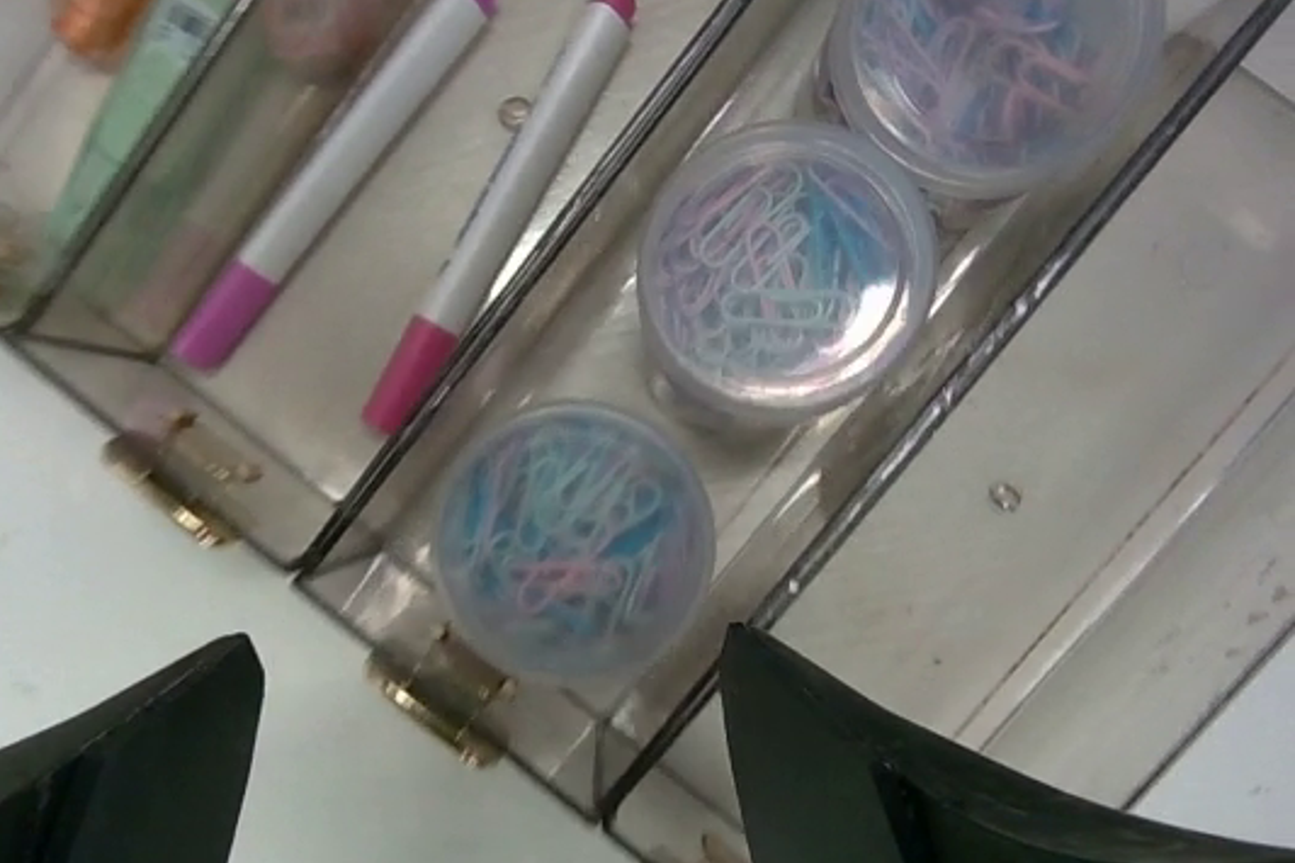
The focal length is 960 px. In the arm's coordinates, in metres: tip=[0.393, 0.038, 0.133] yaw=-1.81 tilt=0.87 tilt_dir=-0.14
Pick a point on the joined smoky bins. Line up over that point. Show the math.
Joined smoky bins: pixel (35, 331)
Where the gripper would land: (527, 619)
Error right in the picture ≈ -0.106 m
Error up in the picture ≈ 0.064 m
Picture right, in the arm's axes = (cos(yaw), sin(yaw)) = (cos(-1.81), sin(-1.81)) = (-0.237, -0.972)
Picture up, in the arm's axes = (-sin(yaw), cos(yaw)) = (0.972, -0.237)
Move = error right · picture right + error up · picture up = -0.106 · (-0.237, -0.972) + 0.064 · (0.972, -0.237) = (0.087, 0.088) m
Goal = tip + move = (0.393, 0.038) + (0.087, 0.088) = (0.480, 0.126) m
Length of the move = √(0.087² + 0.088²) = 0.124 m
Lined up to begin with (within 0.02 m)? 0.124 ≥ 0.02, so no
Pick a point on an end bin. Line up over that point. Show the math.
End bin: pixel (1101, 426)
Where the gripper would land: (527, 619)
Error right in the picture ≈ 0.138 m
Error up in the picture ≈ 0.042 m
Picture right, in the arm's axes = (cos(yaw), sin(yaw)) = (cos(-1.81), sin(-1.81)) = (-0.237, -0.972)
Picture up, in the arm's axes = (-sin(yaw), cos(yaw)) = (0.972, -0.237)
Move = error right · picture right + error up · picture up = 0.138 · (-0.237, -0.972) + 0.042 · (0.972, -0.237) = (0.008, -0.144) m
Goal = tip + move = (0.393, 0.038) + (0.008, -0.144) = (0.401, -0.106) m
Length of the move = √(0.008² + (-0.144)²) = 0.144 m
Lined up to begin with (within 0.02 m)? 0.144 ≥ 0.02, so no
